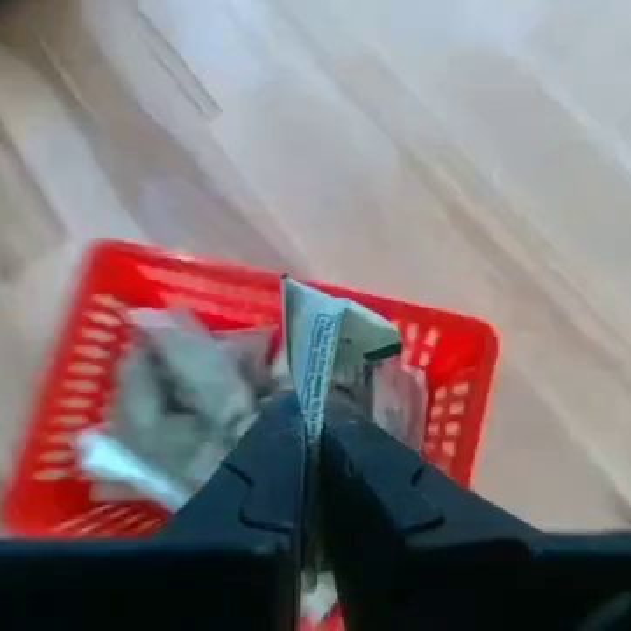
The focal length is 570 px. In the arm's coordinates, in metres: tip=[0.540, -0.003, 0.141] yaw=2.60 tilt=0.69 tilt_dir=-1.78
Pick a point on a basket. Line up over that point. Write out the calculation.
Basket: at (135, 274)
Where the gripper would land: (373, 453)
Gap right in the picture ≈ -0.089 m
Gap up in the picture ≈ 0.071 m
Picture right, in the arm's axes = (cos(yaw), sin(yaw)) = (cos(2.60), sin(2.60)) = (-0.857, 0.516)
Picture up, in the arm's axes = (-sin(yaw), cos(yaw)) = (-0.516, -0.857)
Move = gap right × picture right + gap up × picture up = -0.089 × (-0.857, 0.516) + 0.071 × (-0.516, -0.857) = (0.040, -0.107) m
Target = tip + move = (0.540, -0.003) + (0.040, -0.107) = (0.580, -0.110) m
Distance to move = √(0.040² + (-0.107)²) = 0.114 m
Lined up already (within 0.02 m)? 0.114 ≥ 0.02, so no
